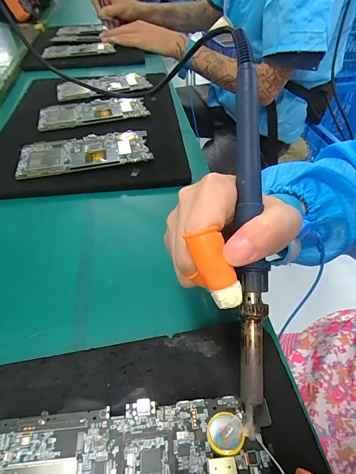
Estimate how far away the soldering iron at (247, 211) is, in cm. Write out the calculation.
Edge pixels: (242, 30), (255, 436)
Real span parallel to the image plane ≈ 24.2 cm
Apparent span = √((255 − 242)² + (436 − 30)²) = 406 px
Focal length ≈ 300 px
Distance = focal length × real span / apparent span = 300 × 24.2 / 406 = 17.9 cm
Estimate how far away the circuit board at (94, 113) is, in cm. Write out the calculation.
Edge pixels: (37, 121), (145, 106)
Real span parallel to the image plane ≈ 16.3 cm
Apparent span = √((145 − 37)² + (121 − 106)²) = 109 px
Distance = focal length × real span / apparent span = 300 × 16.3 / 109 = 44.9 cm
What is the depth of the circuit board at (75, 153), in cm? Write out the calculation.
Edge pixels: (16, 167), (148, 147)
Real span parallel to the image plane ≈ 16.3 cm
Apparent span = √((148 − 16)² + (167 − 147)²) = 134 px
Distance = focal length × real span / apparent span = 300 × 16.3 / 134 = 36.5 cm
